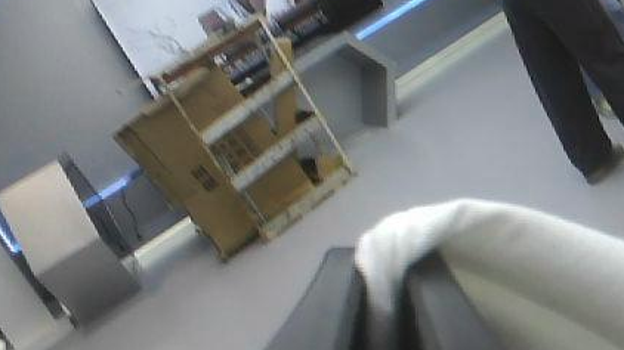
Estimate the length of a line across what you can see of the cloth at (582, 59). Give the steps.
Real size ≈ 37.6 cm
Endpoints: (535, 89), (618, 38)
Size in the image = √((618 − 535)² + (89 − 38)²) = 97 px
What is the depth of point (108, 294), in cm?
410.6
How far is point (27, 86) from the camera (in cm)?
460.7
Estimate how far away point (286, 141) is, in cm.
388.6
